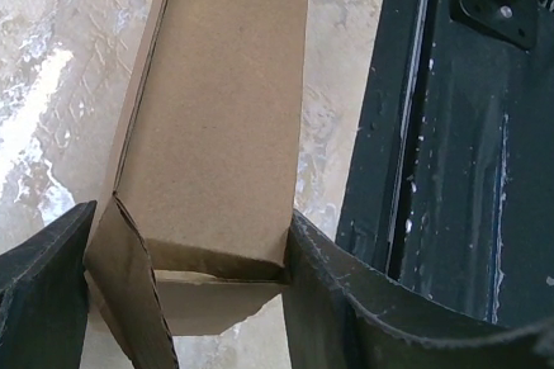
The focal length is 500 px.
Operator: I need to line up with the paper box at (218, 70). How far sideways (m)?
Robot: right: 0.01m
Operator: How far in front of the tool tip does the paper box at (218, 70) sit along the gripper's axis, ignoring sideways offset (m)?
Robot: 0.03m
